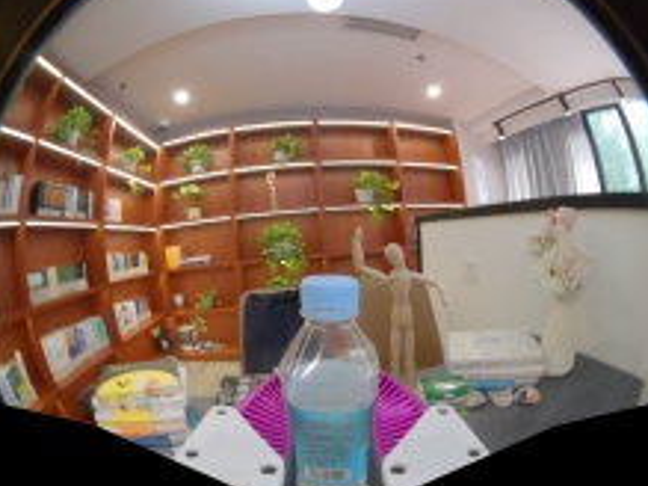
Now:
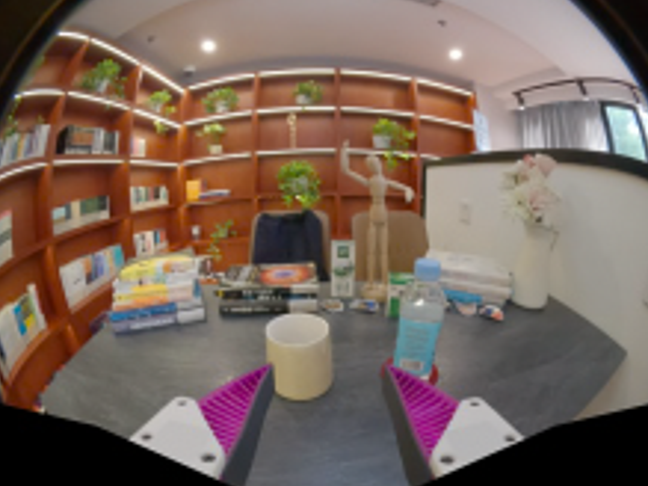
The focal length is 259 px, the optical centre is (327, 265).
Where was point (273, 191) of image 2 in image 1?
[256, 256]
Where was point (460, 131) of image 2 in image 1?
[442, 174]
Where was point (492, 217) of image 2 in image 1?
[504, 275]
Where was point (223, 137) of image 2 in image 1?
[200, 199]
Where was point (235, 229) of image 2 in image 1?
[219, 298]
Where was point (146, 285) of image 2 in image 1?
[129, 412]
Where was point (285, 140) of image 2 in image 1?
[265, 201]
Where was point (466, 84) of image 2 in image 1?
[444, 122]
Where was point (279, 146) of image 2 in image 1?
[259, 208]
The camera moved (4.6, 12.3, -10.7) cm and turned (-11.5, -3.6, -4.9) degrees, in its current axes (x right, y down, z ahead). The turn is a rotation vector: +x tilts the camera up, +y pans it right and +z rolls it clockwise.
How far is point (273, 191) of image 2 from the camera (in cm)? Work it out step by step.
In image 1: (256, 256)
Lens distortion: small
With the camera's turn undone = (256, 256) rotated by (11.5, 3.6, 4.9) degrees = (275, 198)
Shift in y = 198 - 191 = 7 px, too small to triangulate
Depth: about 252.5 cm
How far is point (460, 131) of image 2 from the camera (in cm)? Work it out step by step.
In image 1: (442, 174)
Lens distortion: too large to triangulate
Depth: about 237.9 cm
